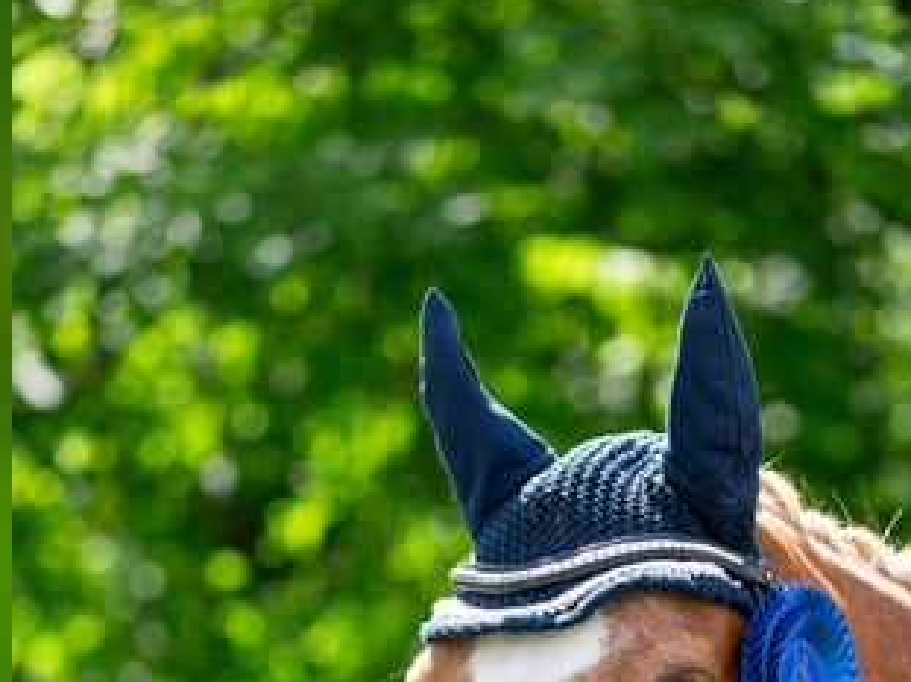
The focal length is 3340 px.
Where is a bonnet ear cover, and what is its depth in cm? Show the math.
Position in the image: (716, 417)
Endpoints: (704, 256), (727, 545)
Size in the image = √((727 − 704)² + (545 − 256)²) = 290 px
True size ≈ 17.7 cm
Distance = focal length × true size / size in the image = 3340 × 17.7 / 290 = 203.9 cm
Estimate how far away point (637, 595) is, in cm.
201.6
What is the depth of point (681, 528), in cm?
204.6
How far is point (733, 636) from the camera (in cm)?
203.7
